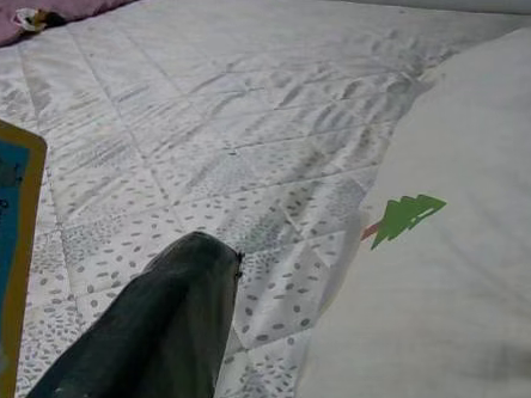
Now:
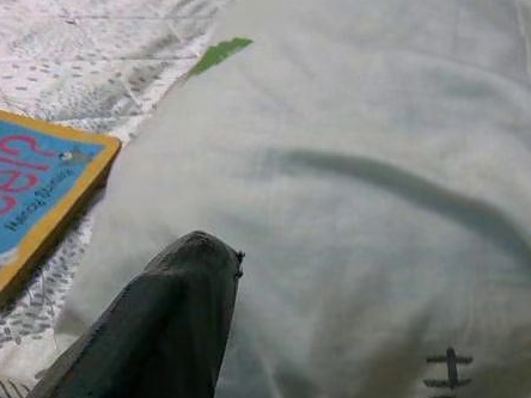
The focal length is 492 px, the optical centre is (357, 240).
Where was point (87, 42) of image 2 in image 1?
[248, 171]
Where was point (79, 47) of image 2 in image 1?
[242, 177]
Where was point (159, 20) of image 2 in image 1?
[304, 139]
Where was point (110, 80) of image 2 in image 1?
[271, 208]
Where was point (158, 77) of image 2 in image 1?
[311, 197]
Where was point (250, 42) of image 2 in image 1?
[443, 204]
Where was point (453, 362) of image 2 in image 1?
out of view
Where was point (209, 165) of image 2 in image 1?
[433, 360]
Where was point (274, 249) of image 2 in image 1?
out of view
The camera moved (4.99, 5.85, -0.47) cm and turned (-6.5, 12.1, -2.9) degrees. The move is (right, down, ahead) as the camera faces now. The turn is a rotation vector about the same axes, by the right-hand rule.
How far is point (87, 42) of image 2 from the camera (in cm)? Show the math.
Same point in image 1: (248, 171)
Lens distortion: small
Corrected for the turn = (248, 171) rotated by (6.5, -12.1, 2.9) degrees = (133, 96)
Parallax in y = 96 - 42 = 54 px
Pixels from centre = 96 - 240 = -144 px
Depth = (focal length * move down - pixels from centre * move ahead) / parallax = (492 * 5.85 - (-144) * (-0.47)) / 54 = (2878.2 - 67.68) / 54 = 2810.52 / 54 = 52.0 cm
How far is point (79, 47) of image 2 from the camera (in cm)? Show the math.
Same point in image 1: (242, 177)
Lens distortion: small
Corrected for the turn = (242, 177) rotated by (6.5, -12.1, 2.9) degrees = (126, 103)
Parallax in y = 103 - 47 = 56 px
Pixels from centre = 103 - 240 = -137 px
Depth = (focal length * move down - pixels from centre * move ahead) / parallax = (492 * 5.85 - (-137) * (-0.47)) / 56 = (2878.2 - 64.39) / 56 = 2813.81 / 56 = 50.2 cm
